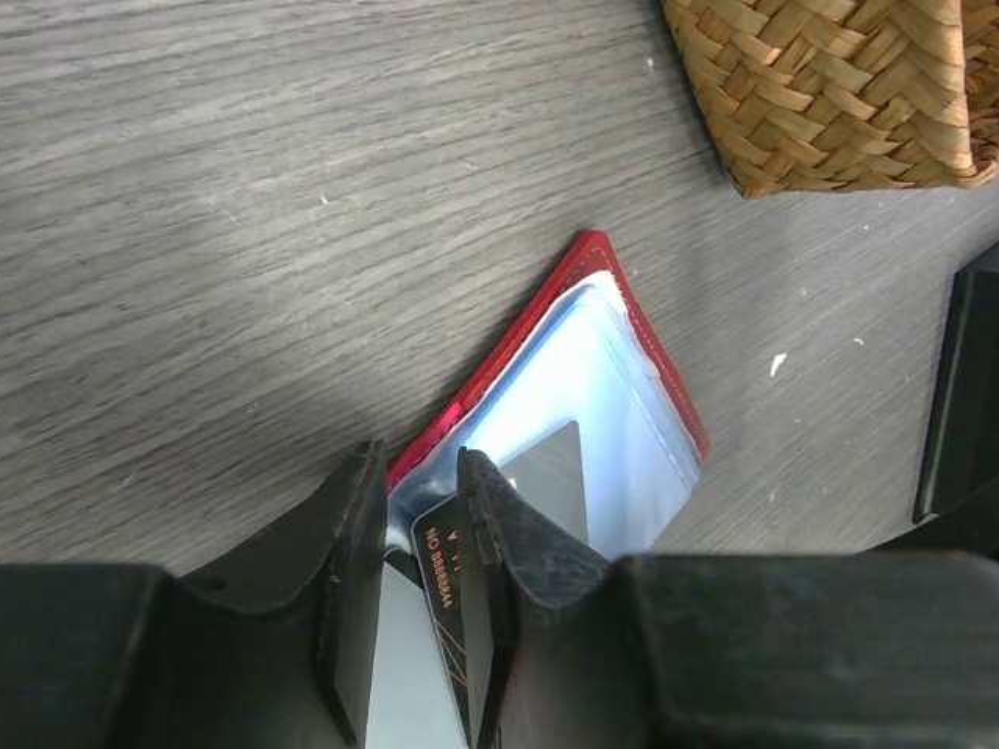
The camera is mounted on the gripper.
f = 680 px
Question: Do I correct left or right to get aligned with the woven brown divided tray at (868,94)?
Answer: right

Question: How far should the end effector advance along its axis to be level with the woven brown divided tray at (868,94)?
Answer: about 5.5 cm

